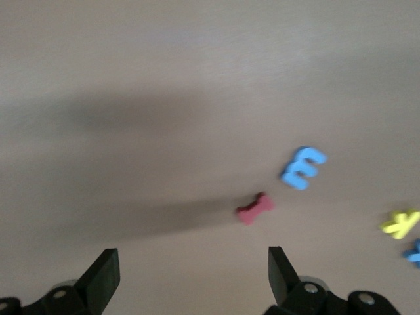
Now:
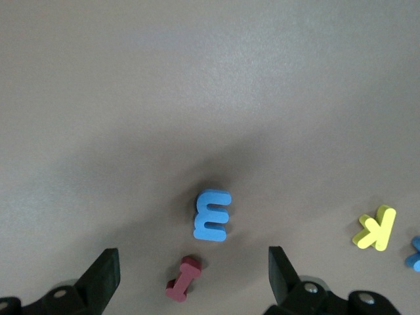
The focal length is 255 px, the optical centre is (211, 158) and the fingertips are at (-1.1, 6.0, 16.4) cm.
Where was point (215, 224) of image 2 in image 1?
[302, 175]
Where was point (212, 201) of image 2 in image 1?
[311, 156]
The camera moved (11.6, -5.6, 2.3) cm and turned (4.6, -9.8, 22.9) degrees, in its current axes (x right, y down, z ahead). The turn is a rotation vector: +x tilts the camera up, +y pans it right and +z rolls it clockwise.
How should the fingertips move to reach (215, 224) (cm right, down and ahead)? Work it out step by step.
Match in image 1: (302, 175)
Lens distortion: small
With the camera's turn undone = (302, 175) rotated by (-4.6, 9.8, -22.9) degrees = (358, 148)
Parallax in x = 358 - 215 = 143 px
Pixels from centre = 358 - 211 = 147 px
Depth = (focal length * move right - pixels from centre * move ahead) / parallax = (255 * 11.6 - 147 * 2.3) / 143 = (2958 - 338.1) / 143 = 2619.9 / 143 = 18.3 cm
Right of the camera = (x - centre x) * depth / focal length = (215 - 211) * 18.3 / 255 = 0.3 cm
Down from the camera = (y - centre y) * depth / focal length = (224 - 158) * 18.3 / 255 = 4.7 cm
Offset = (right, down, depth) - fingertips = (0.3, 4.7, 18.3) - (-1.1, 6.0, 16.4) = (1.4, -1.3, 1.9) cm
Would the fingertips close on that exact spot? no
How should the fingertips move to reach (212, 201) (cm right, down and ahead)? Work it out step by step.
Match in image 1: (311, 156)
Lens distortion: small
With the camera's turn undone = (311, 156) rotated by (-4.6, 9.8, -22.9) degrees = (358, 126)
Parallax in x = 358 - 212 = 146 px
Pixels from centre = 358 - 211 = 147 px
Depth = (focal length * move right - pixels from centre * move ahead) / parallax = (255 * 11.6 - 147 * 2.3) / 146 = (2958 - 338.1) / 146 = 2619.9 / 146 = 17.9 cm
Right of the camera = (x - centre x) * depth / focal length = (212 - 211) * 17.9 / 255 = 0.1 cm
Down from the camera = (y - centre y) * depth / focal length = (201 - 158) * 17.9 / 255 = 3.0 cm
Offset = (right, down, depth) - fingertips = (0.1, 3.0, 17.9) - (-1.1, 6.0, 16.4) = (1.2, -3.0, 1.5) cm
Would the fingertips close on that exact spot? no
